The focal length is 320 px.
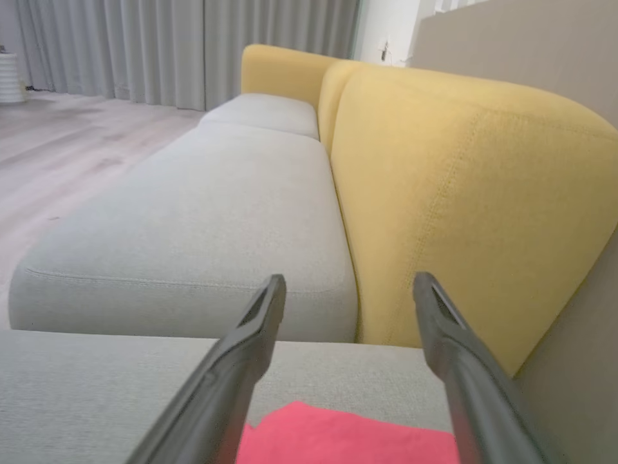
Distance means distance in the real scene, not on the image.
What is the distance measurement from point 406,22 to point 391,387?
183.4cm

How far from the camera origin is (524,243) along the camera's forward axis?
39.7 centimetres

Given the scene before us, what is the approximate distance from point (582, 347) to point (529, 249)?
225 mm

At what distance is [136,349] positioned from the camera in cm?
36.2

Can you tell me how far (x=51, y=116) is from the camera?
8.589 ft

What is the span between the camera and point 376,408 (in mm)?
315

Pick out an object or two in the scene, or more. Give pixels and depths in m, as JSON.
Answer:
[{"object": "backrest", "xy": [460, 193], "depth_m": 0.384}, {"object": "garment", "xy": [344, 438], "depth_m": 0.206}, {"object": "cushion", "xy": [61, 386], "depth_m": 0.301}]

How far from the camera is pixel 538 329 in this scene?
48.0 cm

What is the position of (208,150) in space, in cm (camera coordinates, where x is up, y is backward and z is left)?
(24.9, -103.8, 30.8)

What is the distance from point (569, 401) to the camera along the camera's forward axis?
0.458 metres

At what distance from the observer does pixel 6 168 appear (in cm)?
167.1

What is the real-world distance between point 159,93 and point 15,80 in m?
1.147

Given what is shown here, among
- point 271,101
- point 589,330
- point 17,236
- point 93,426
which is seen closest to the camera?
point 93,426

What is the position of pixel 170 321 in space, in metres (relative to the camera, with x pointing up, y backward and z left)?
(-0.142, -0.512, 0.217)

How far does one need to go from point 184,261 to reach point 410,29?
1631 millimetres

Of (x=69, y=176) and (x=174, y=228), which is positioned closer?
(x=174, y=228)

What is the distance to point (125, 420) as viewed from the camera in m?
0.274

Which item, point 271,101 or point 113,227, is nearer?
point 113,227
